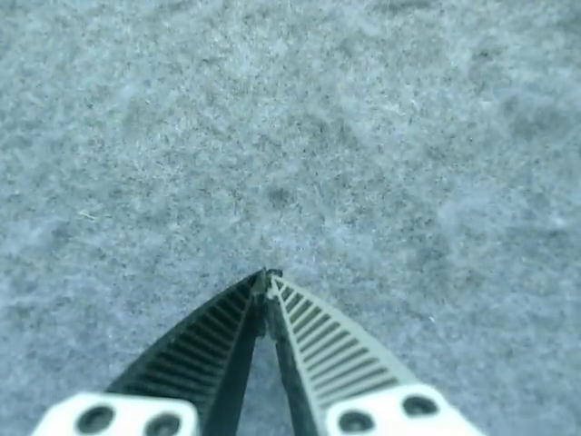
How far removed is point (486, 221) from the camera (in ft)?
0.45

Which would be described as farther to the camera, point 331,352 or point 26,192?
point 26,192

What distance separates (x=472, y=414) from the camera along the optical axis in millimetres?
129

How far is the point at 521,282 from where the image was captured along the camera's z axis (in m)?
0.13

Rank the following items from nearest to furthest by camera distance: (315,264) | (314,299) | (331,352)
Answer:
(331,352)
(314,299)
(315,264)

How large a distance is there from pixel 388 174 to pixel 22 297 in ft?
0.44

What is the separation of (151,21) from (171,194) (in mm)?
65

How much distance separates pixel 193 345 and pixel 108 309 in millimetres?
60

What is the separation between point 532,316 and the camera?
0.432 ft

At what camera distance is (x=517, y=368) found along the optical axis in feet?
0.43

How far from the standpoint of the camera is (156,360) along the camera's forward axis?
89mm

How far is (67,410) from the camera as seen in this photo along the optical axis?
7.1 centimetres

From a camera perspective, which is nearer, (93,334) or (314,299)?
(314,299)

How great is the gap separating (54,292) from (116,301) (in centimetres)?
2.2

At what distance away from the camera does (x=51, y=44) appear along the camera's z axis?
152 millimetres

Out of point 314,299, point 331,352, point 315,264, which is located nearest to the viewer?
point 331,352

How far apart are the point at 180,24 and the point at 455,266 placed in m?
0.13

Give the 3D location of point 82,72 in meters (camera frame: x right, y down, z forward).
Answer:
(-0.076, -0.053, 0.150)

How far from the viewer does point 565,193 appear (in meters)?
0.14

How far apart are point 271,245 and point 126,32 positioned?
9.5cm

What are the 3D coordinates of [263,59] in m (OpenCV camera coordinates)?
(-0.010, -0.056, 0.146)

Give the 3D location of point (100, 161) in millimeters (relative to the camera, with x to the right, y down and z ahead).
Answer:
(-68, -20, 146)

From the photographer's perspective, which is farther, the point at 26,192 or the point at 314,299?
the point at 26,192
